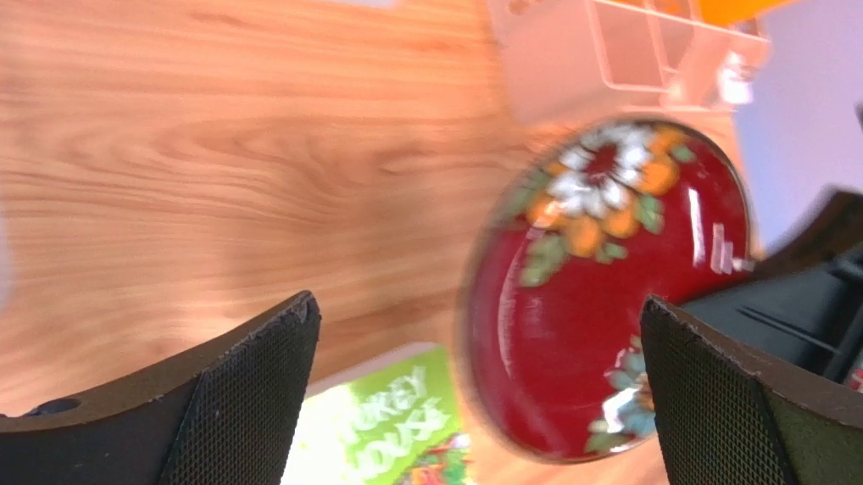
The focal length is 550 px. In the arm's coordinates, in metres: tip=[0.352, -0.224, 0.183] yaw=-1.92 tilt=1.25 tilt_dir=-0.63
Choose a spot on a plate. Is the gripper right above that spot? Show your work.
Plate: pixel (605, 285)
Spot straight below the gripper: (261, 347)
Error right in the picture ≈ 0.101 m
Error up in the picture ≈ 0.025 m
Picture right, in the arm's axes = (cos(yaw), sin(yaw)) = (cos(-1.92), sin(-1.92)) = (-0.342, -0.940)
Picture up, in the arm's axes = (-sin(yaw), cos(yaw)) = (0.940, -0.342)
Move = error right · picture right + error up · picture up = 0.101 · (-0.342, -0.940) + 0.025 · (0.940, -0.342) = (-0.011, -0.103) m
Goal = tip + move = (0.352, -0.224) + (-0.011, -0.103) = (0.341, -0.327) m
Length of the move = √((-0.011)² + (-0.103)²) = 0.104 m
Lined up (within 0.02 m)? 0.104 ≥ 0.02, so no
